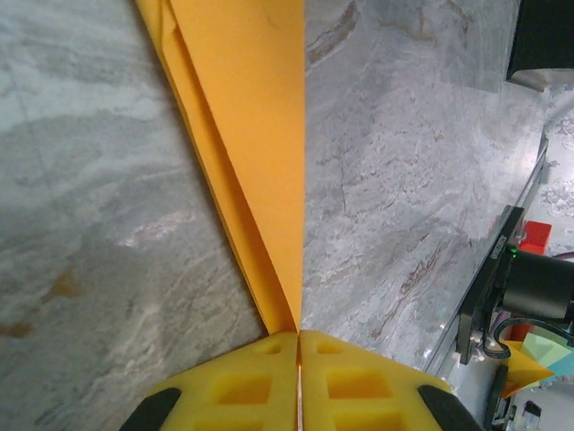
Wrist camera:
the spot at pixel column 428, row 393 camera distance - 6.0 cm
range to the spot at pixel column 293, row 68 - 7.4 cm
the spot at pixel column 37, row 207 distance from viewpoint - 4.7 cm
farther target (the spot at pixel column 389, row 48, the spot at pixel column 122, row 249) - the spot at pixel column 389, row 48
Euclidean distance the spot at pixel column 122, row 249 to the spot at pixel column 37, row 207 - 1.4 cm
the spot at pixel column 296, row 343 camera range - 8.1 cm
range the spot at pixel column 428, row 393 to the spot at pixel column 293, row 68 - 6.6 cm
